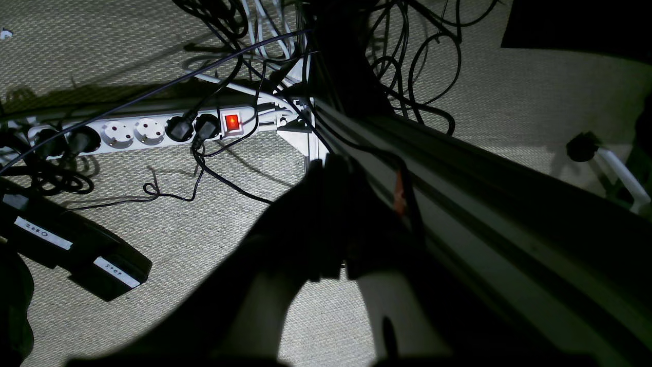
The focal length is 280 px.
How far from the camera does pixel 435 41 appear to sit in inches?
21.63

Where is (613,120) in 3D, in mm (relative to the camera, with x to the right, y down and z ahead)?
(804, -178, 754)

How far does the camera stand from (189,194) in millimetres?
597

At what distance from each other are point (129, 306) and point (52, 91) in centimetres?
50.7

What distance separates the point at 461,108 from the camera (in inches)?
24.69

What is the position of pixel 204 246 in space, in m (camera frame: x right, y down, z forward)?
(-0.287, 0.148, 0.659)

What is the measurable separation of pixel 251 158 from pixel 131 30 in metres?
0.283

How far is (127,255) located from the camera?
600 millimetres

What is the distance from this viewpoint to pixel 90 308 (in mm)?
659

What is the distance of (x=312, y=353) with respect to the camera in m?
0.899

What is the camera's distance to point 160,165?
555mm

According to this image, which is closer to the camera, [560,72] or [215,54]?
[215,54]

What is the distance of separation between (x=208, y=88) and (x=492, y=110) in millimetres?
613

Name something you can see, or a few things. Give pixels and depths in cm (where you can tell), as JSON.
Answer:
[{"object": "white power strip", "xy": [150, 130], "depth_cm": 44.7}, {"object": "metal frame beam", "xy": [509, 204]}]

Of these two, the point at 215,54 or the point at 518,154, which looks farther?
the point at 518,154

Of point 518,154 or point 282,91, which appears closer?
point 282,91

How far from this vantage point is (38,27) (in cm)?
40.6

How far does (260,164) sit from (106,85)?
289mm
